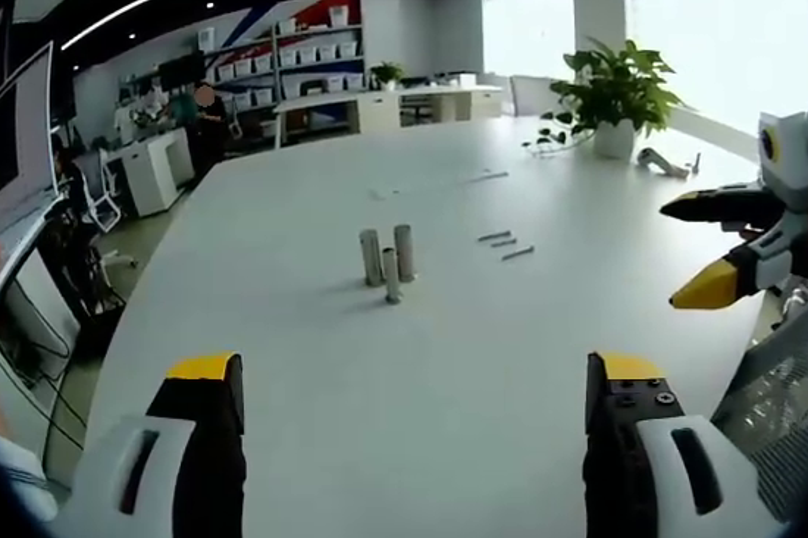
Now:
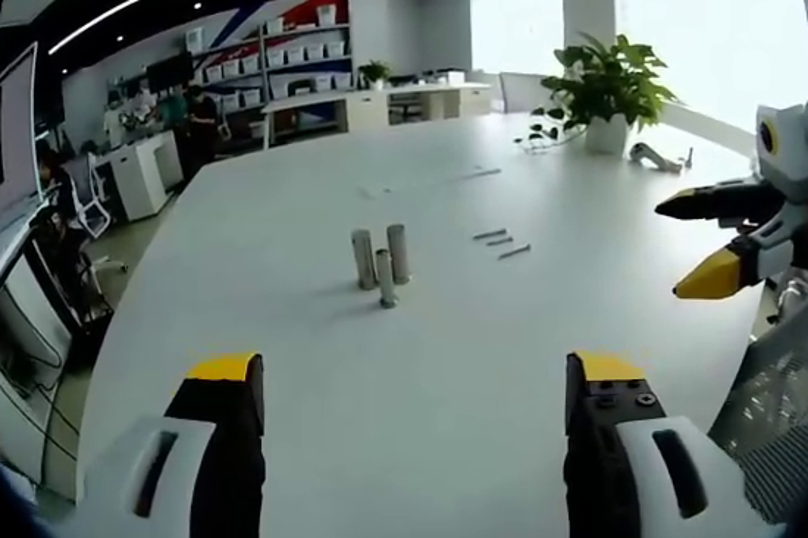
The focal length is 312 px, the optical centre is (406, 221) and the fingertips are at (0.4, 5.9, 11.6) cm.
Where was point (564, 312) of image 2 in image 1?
[570, 314]
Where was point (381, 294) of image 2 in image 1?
[386, 291]
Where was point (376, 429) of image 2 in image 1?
[380, 422]
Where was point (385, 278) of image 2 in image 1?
[391, 276]
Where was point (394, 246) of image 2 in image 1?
[400, 245]
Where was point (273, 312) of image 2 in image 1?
[282, 309]
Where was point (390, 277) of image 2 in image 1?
[395, 274]
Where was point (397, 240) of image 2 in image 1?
[403, 240]
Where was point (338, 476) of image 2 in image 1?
[340, 468]
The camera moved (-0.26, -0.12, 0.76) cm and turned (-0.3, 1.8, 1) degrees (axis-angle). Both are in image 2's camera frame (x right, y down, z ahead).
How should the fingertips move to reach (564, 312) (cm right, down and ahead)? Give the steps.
In image 1: (570, 314)
Lens distortion: too large to triangulate
Estimated depth ≈ 27.9 cm
Right of the camera ≈ 16.1 cm
Down from the camera ≈ 9.2 cm
Offset = (right, down, depth) - fingertips = (16.1, 9.2, 27.9) - (0.4, 5.9, 11.6) = (15.7, 3.3, 16.3) cm
If I closed now, would that point be between the fingertips? no
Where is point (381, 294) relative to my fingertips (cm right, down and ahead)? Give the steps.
In image 1: (386, 291)
Lens distortion: small
With the camera's turn undone = (386, 291) rotated by (0.3, -1.8, -1) degrees = (377, 290)
Disparity in x = 377 - 381 = -4 px, too small to triangulate
Estimated depth ≈ 30.9 cm
Right of the camera ≈ -2.6 cm
Down from the camera ≈ 7.4 cm
Offset = (right, down, depth) - fingertips = (-2.6, 7.4, 30.9) - (0.4, 5.9, 11.6) = (-3.0, 1.5, 19.3) cm
If I closed now, would that point be between the fingertips? no
